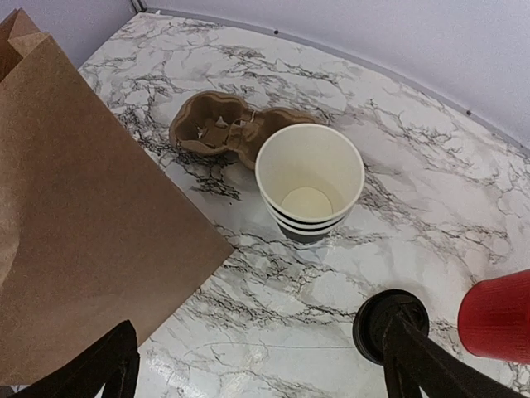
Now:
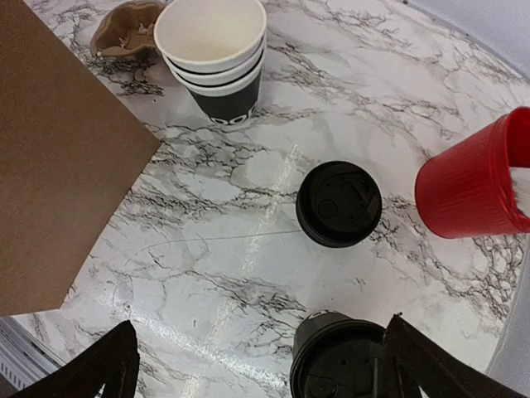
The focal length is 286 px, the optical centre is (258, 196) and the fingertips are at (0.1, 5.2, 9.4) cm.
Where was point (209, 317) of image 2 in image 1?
out of view
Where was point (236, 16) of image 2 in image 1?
[331, 153]
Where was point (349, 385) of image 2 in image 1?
out of view
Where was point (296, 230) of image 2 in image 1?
[349, 346]
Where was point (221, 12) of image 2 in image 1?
[317, 145]
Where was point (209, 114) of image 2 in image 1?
[286, 235]
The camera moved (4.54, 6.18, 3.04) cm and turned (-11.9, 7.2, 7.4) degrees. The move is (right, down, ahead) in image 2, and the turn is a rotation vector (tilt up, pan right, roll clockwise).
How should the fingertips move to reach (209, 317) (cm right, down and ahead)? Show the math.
Match in image 1: out of view, so can't triangulate
Depth ~ 28.8 cm
Right of the camera ~ -5.2 cm
Down from the camera ~ 13.0 cm
From the fingertips = (right, down, depth) - fingertips = (-5.2, 13.0, 28.8) - (0.1, 5.2, 9.4) = (-5.3, 7.8, 19.4) cm
If I closed now, would that point be between the fingertips? no
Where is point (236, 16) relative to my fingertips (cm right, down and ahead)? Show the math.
Match in image 1: (331, 153)
Lens distortion: too large to triangulate
Depth ~ 21.7 cm
Right of the camera ~ -1.9 cm
Down from the camera ~ -15.8 cm
From the fingertips = (right, down, depth) - fingertips = (-1.9, -15.8, 21.7) - (0.1, 5.2, 9.4) = (-2.0, -21.0, 12.3) cm
If I closed now, would that point be between the fingertips? no
